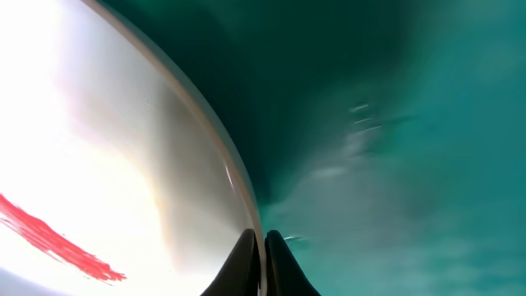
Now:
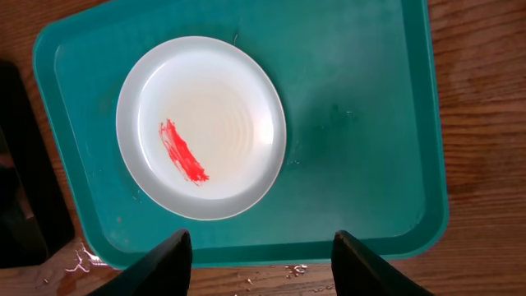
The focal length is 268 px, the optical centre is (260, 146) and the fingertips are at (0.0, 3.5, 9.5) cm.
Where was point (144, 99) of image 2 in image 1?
out of view
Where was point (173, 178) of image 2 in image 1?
[56, 274]
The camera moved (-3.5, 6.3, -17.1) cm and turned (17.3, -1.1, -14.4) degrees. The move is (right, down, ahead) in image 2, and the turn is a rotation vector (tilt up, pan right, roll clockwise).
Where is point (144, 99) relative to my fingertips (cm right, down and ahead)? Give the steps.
Match in image 1: out of view, so can't triangulate
Depth: about 29.0 cm
Right of the camera: about -12.7 cm
Down from the camera: about -5.2 cm
Offset = (right, down, depth) - fingertips = (-12.7, -5.2, 29.0) - (0.0, 3.5, 9.5) = (-12.7, -8.7, 19.5) cm
Between the fingers? no
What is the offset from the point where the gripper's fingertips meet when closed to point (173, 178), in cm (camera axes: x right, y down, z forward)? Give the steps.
Match in image 1: (56, 274)
Lens distortion: small
Without the rotation = (56, 274) rotated by (-17.3, 1.1, 14.4) degrees = (-13, 319)
Disparity in x = -13 - 173 = -186 px
Pixels from centre = -13 - 260 = -273 px
Depth = (focal length * move right - pixels from centre * move ahead) / disparity = (268 * (-3.5) - (-273) * (-17.1)) / (-186) = (-938 - 4668.3) / (-186) = -5606.3 / (-186) = 30.1 cm
Right of the camera = (x - centre x) * depth / focal length = (173 - 260) * 30.1 / 268 = -9.8 cm
Down from the camera = (y - centre y) * depth / focal length = (178 - 146) * 30.1 / 268 = 3.6 cm
Offset = (right, down, depth) - fingertips = (-9.8, 3.6, 30.1) - (0.0, 3.5, 9.5) = (-9.8, 0.1, 20.6) cm
Between the fingers? no
